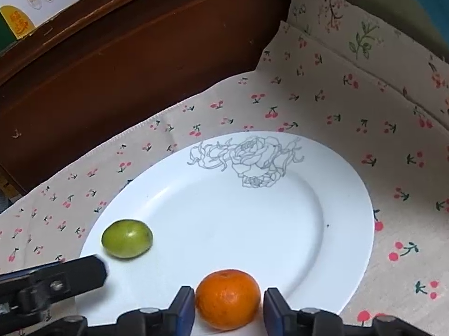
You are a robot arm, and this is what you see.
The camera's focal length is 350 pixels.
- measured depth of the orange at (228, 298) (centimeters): 16.2
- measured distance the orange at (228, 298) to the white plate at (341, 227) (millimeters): 79
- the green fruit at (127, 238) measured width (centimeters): 3.8
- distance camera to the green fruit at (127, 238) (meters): 0.234
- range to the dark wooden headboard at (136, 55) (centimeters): 35.0
